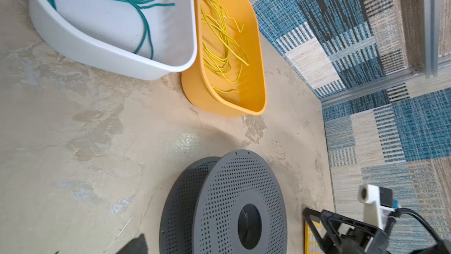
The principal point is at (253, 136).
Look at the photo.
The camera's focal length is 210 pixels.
Find the perforated disc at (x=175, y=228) in the camera frame (x right, y down, z forward) and report its coordinates in cm. (-8.8, 11.6, 27.0)
